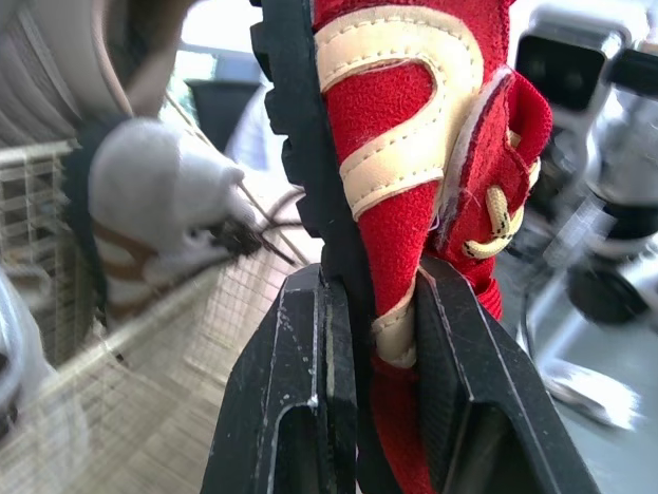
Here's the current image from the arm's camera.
In three-dimensional space, how far apart are the sole located at (304,152) and the spot at pixel (453,479)? Answer in cm. Don't use digits. Six centimetres
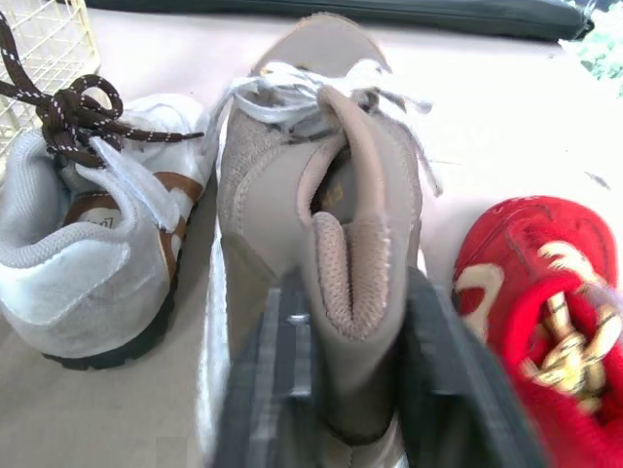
In three-dimensional space, how far apart are the small white shoe located at (88,264) and the small red shoe located at (527,282)? Answer in cm. Don't use digits. Sixteen centimetres
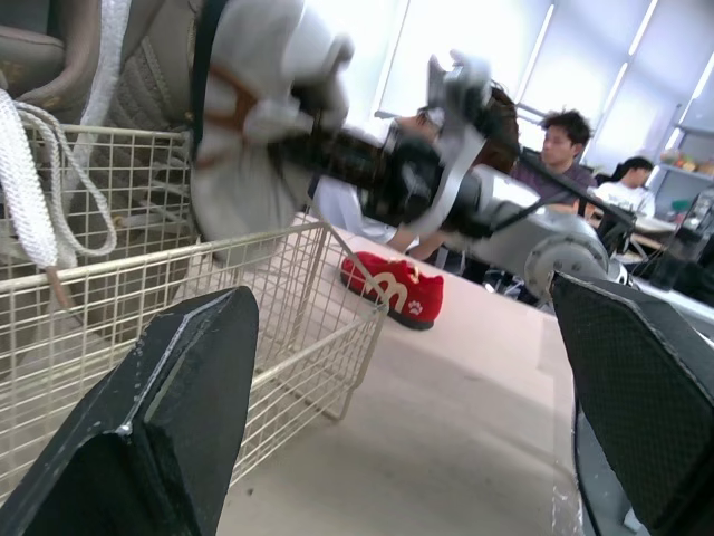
In three-dimensional space, how far apart are the table located at (446,402) and the spot at pixel (512,363)? Answer in cm. Don't use digits. Fourteen centimetres
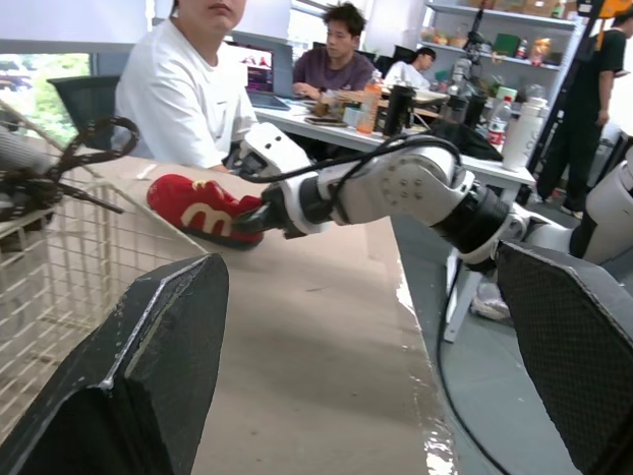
In three-dimensional space, how far apart are the white shirt located at (190,100) and the dark office chair located at (89,100)? Answer in cm. Don't use digits. Thirty-seven centimetres
